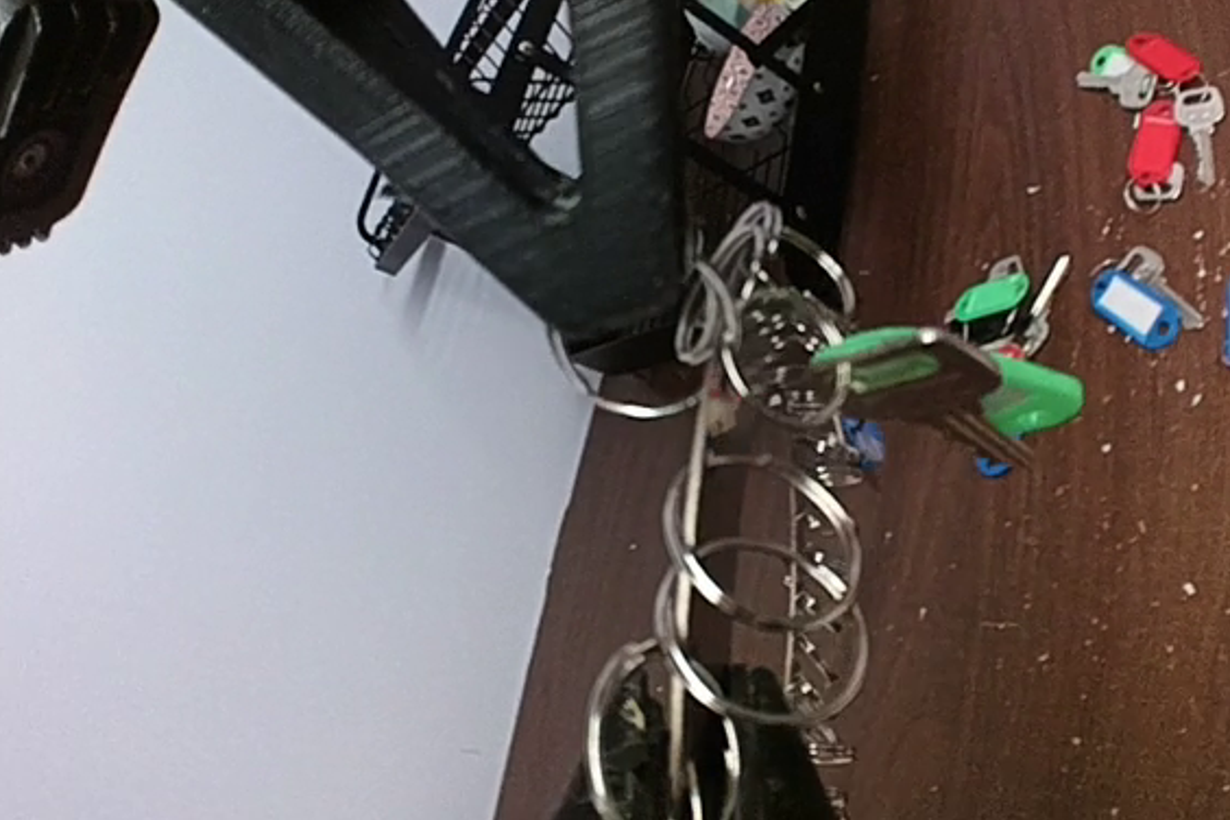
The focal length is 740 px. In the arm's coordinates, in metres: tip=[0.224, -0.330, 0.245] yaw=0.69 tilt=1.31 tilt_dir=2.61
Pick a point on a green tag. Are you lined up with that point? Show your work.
Green tag: at (989, 299)
Where the gripper would land if lowered straight down: (1199, 713)
Offset right in the picture ≈ -0.036 m
Offset up in the picture ≈ 0.215 m
Picture right, in the arm's axes = (cos(yaw), sin(yaw)) = (cos(0.69), sin(0.69)) = (0.771, 0.637)
Picture up, in the arm's axes = (-sin(yaw), cos(yaw)) = (-0.637, 0.771)
Move = offset right × picture right + offset up × picture up = -0.036 × (0.771, 0.637) + 0.215 × (-0.637, 0.771) = (-0.165, 0.143) m
New position = tip + move = (0.224, -0.330) + (-0.165, 0.143) = (0.059, -0.187) m
Length of the move = √((-0.165)² + 0.143²) = 0.218 m
Lined up (within 0.02 m)? 0.218 ≥ 0.02, so no
